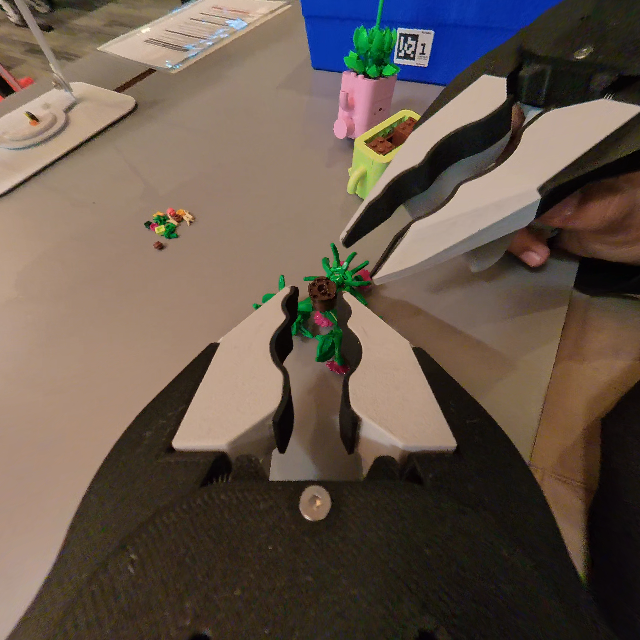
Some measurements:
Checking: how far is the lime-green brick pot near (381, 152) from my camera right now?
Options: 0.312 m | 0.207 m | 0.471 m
0.207 m
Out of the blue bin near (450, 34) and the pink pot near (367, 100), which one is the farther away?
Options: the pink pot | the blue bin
the blue bin
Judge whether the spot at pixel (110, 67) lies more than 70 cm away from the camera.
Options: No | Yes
No
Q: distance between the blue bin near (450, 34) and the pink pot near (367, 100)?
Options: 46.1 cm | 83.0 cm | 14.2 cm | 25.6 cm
14.2 cm
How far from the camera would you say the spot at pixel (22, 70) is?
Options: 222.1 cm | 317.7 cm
222.1 cm
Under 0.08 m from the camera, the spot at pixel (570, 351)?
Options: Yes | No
No
